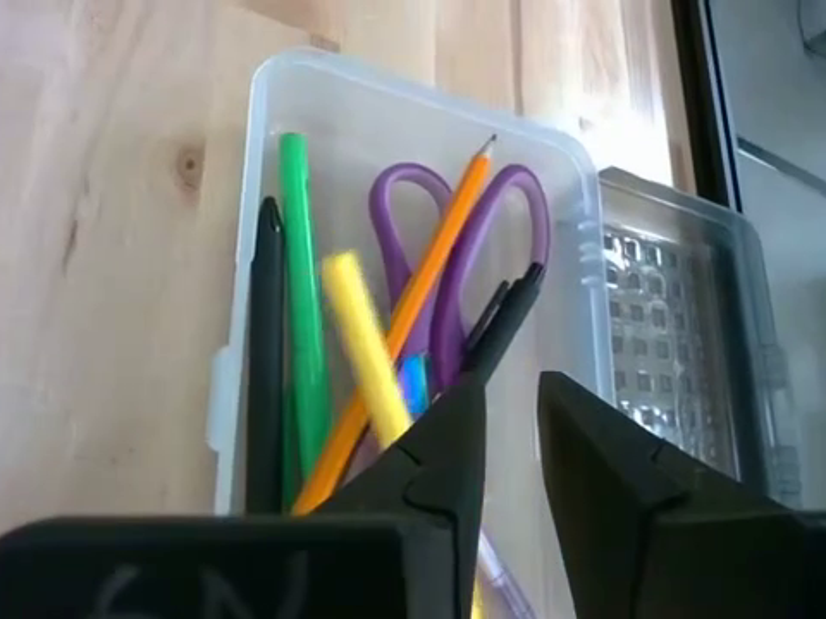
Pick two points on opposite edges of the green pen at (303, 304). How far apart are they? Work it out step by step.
Physical size ≈ 10.5 cm
Endpoints: (302, 136), (306, 476)
Size in pixels = sqrt((306 - 302)^2 + (476 - 136)^2) = 340 px
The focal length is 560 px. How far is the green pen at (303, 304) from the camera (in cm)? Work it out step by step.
Distance = focal length * physical size / size in pixels = 560 * 10.5 / 340 = 17.3 cm
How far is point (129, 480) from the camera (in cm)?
15.1
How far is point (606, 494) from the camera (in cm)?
7.3
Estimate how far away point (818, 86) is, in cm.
250.5
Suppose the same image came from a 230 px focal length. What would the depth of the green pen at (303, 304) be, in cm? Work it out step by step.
Distance = focal length * physical size / size in pixels = 230 * 10.5 / 340 = 7.1 cm
